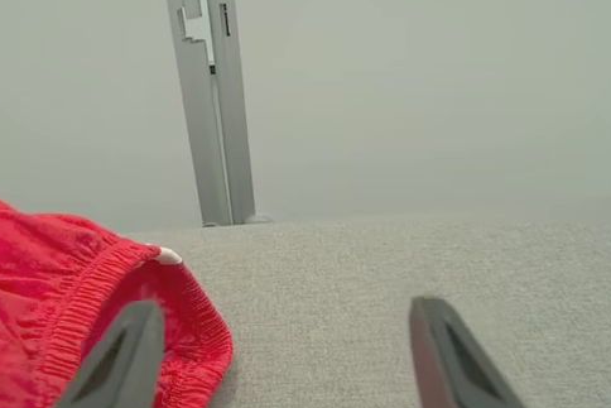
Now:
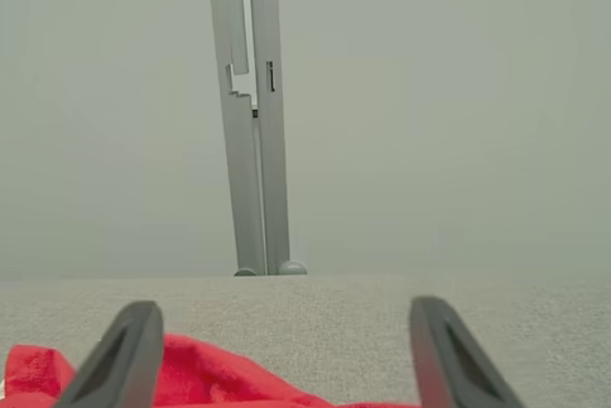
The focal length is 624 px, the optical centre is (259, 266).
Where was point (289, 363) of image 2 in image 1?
[249, 309]
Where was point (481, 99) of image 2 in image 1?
[442, 37]
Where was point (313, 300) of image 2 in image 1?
[274, 246]
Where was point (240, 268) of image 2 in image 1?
[205, 223]
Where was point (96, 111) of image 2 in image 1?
[45, 65]
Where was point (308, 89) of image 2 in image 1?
[265, 33]
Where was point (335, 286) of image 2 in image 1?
[296, 231]
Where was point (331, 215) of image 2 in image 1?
[294, 164]
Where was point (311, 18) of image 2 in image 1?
out of view
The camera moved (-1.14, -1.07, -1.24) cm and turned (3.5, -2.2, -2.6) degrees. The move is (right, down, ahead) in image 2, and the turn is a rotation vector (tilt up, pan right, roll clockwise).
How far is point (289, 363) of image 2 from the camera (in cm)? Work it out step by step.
Match in image 1: (249, 309)
Lens distortion: small
Without the rotation = (249, 309) rotated by (-3.5, 2.2, 2.6) degrees = (270, 348)
Shift in x = 270 − 289 = -19 px
Pixels from centre = 270 − 259 = 11 px
Depth = (focal length × move right − pixels from centre × move ahead) / shift = (624 × (-1.14) − 11 × (-1.24)) / (-19) = (-711.36 − (-13.64)) / (-19) = -697.72 / (-19) = 36.7 cm
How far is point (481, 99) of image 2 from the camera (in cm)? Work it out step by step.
Match in image 1: (442, 37)
Lens distortion: small
Without the rotation = (442, 37) rotated by (-3.5, 2.2, 2.6) degrees = (474, 86)
Shift in y = 86 − 99 = -13 px
Pixels from centre = 86 − 266 = -180 px
Depth = (focal length × move down − pixels from centre × move ahead) / shift = (624 × (-1.07) − (-180) × (-1.24)) / (-13) = (-667.68 − 223.2) / (-13) = -890.88 / (-13) = 68.5 cm
